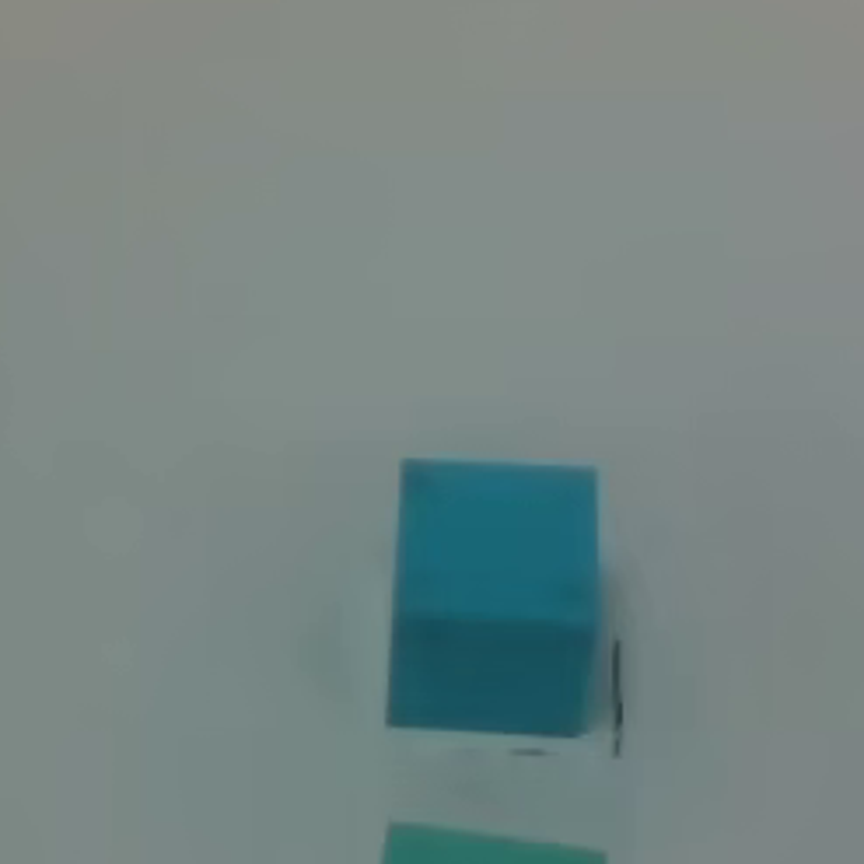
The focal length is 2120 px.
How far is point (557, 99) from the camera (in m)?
0.572
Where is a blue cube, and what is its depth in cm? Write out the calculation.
Position in the image: (494, 631)
Opposite edges: (490, 730), (502, 464)
Size in pixels = sqrt((502 - 490)^2 + (730 - 464)^2) = 266 px
True size ≈ 5.4 cm
Distance from the camera = focal length * true size / size in pixels = 2120 * 5.4 / 266 = 43.0 cm
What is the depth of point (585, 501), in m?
0.432
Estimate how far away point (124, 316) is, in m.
0.517
